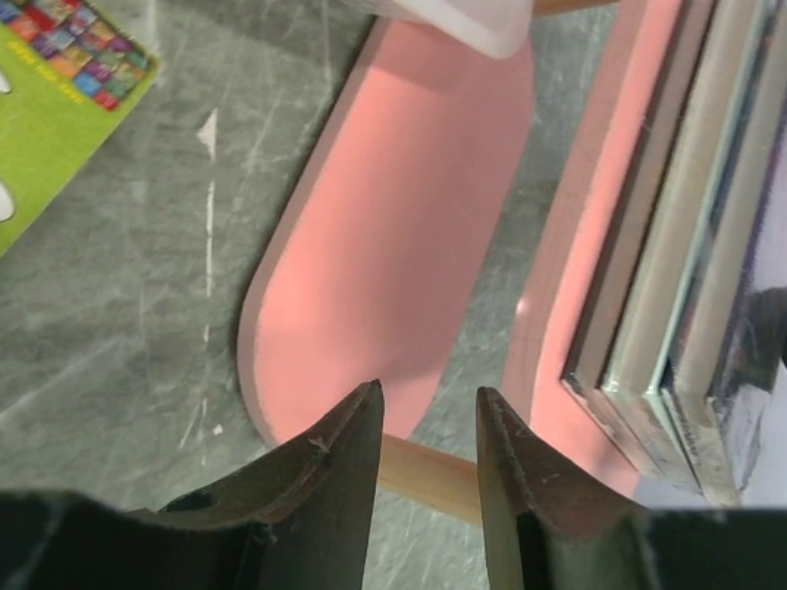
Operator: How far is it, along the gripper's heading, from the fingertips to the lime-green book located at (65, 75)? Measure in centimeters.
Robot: Approximately 12.2 cm
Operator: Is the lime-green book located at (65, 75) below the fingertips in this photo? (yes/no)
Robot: No
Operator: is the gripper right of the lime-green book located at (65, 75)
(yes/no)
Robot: Yes
